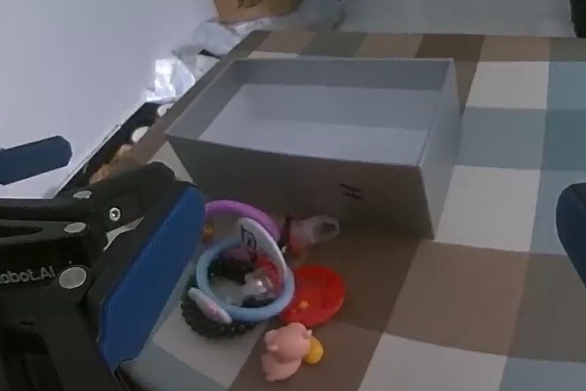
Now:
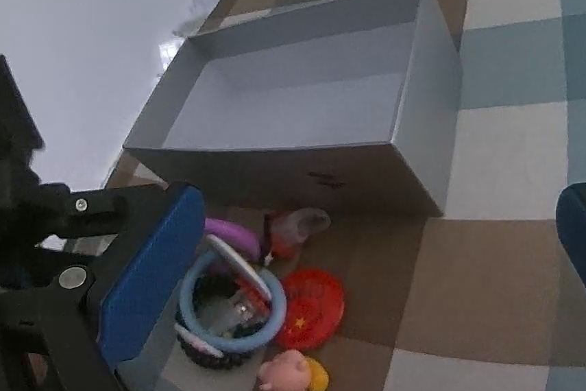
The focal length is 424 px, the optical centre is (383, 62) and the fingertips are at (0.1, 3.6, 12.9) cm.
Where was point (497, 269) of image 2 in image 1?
[475, 282]
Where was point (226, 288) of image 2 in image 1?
[236, 273]
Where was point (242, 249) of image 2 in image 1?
[270, 232]
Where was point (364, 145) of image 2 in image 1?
[395, 163]
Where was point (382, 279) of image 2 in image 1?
[378, 280]
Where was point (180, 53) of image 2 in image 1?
[222, 70]
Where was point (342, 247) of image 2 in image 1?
[346, 253]
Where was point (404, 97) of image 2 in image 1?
[430, 140]
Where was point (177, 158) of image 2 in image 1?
[212, 150]
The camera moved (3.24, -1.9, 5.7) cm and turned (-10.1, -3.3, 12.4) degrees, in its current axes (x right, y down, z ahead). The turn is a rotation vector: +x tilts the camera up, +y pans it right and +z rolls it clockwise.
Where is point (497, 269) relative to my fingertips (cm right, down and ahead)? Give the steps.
In image 1: (475, 282)
Lens distortion: significant, but it mostly cancels in the depth
Without the rotation = (475, 282) rotated by (10.1, 3.3, -12.4) degrees = (529, 172)
Disparity in y = 172 - 269 = -97 px
Pixels from centre = 172 - 62 = 110 px
Depth = (focal length * move down - pixels from centre * move ahead) / disparity = (424 * (-1.9) - 110 * 5.7) / (-97) = (-805.6 - 627) / (-97) = -1432.6 / (-97) = 14.8 cm
Right of the camera ≈ 4.5 cm
Down from the camera ≈ 8.2 cm
Offset = (right, down, depth) - fingertips = (4.5, 8.2, 14.8) - (0.1, 3.6, 12.9) = (4.4, 4.6, 1.9) cm
Between the fingers? no
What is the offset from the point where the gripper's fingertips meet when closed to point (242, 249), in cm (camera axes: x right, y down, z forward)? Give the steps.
In image 1: (270, 232)
Lens distortion: too large to triangulate
Estimated depth ≈ 17.9 cm
Right of the camera ≈ -6.6 cm
Down from the camera ≈ 8.8 cm
Offset = (right, down, depth) - fingertips = (-6.6, 8.8, 17.9) - (0.1, 3.6, 12.9) = (-6.7, 5.2, 5.0) cm
Between the fingers? no
